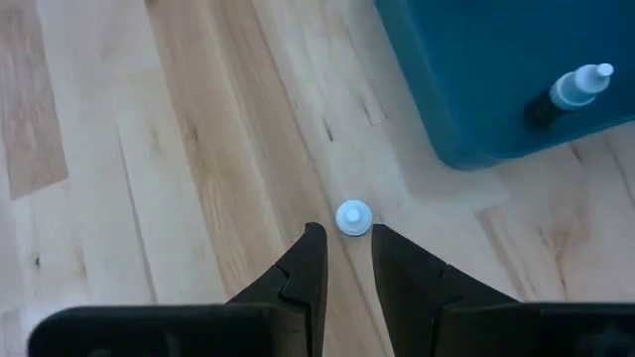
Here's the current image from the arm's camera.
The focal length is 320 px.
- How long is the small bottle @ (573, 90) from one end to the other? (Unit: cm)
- ~4.8cm
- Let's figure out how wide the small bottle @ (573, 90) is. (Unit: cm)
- ~1.7cm
